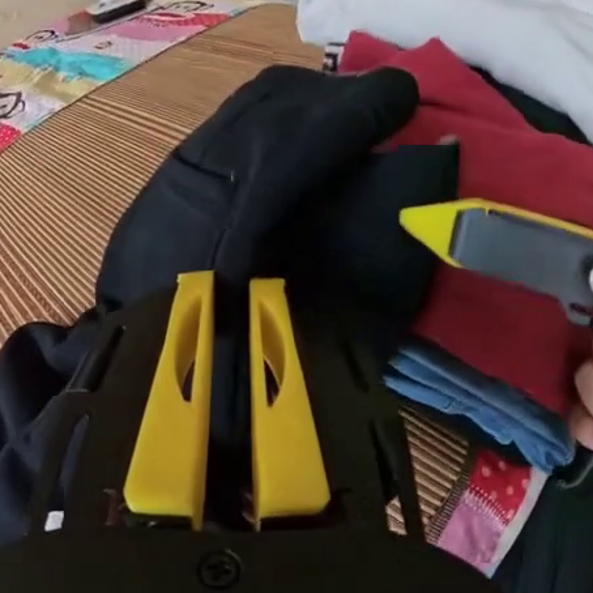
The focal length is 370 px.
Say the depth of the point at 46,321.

12.6in

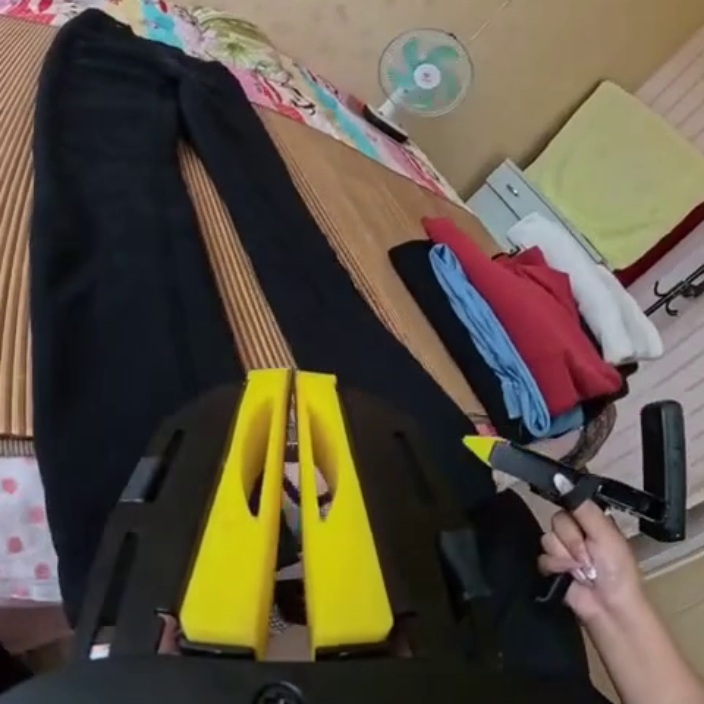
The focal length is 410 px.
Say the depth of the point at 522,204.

92.9in

